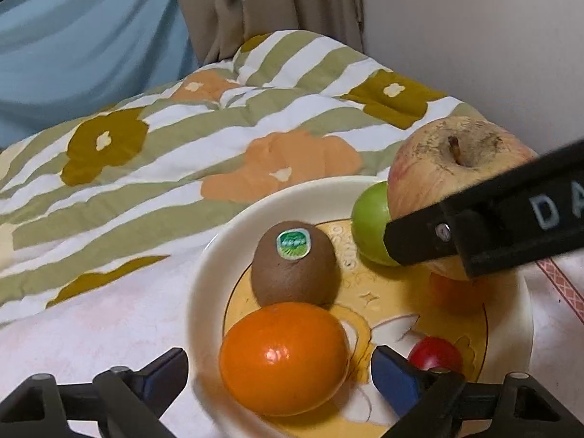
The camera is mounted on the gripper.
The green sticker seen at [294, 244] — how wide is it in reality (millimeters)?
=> The span of the green sticker seen at [294, 244] from edge to edge is 19 millimeters.
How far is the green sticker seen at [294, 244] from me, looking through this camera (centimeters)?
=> The distance between the lens and the green sticker seen at [294, 244] is 20 centimeters.
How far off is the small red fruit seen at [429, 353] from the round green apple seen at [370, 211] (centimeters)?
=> The Euclidean distance from the round green apple seen at [370, 211] to the small red fruit seen at [429, 353] measures 9 centimeters.
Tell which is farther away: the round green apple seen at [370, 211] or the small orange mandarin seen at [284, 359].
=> Of the two, the round green apple seen at [370, 211] and the small orange mandarin seen at [284, 359], the farther is the round green apple.
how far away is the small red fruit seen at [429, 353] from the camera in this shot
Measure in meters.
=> The small red fruit seen at [429, 353] sits 0.16 meters from the camera.
